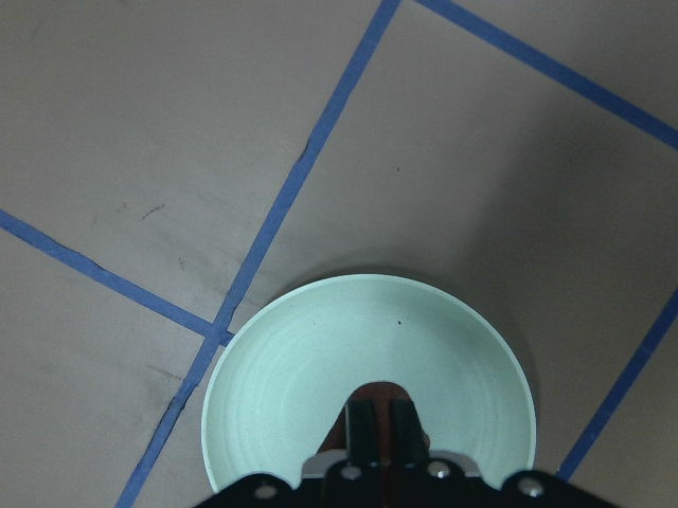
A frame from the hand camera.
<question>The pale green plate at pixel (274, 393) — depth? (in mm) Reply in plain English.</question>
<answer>About 313 millimetres from the camera.</answer>
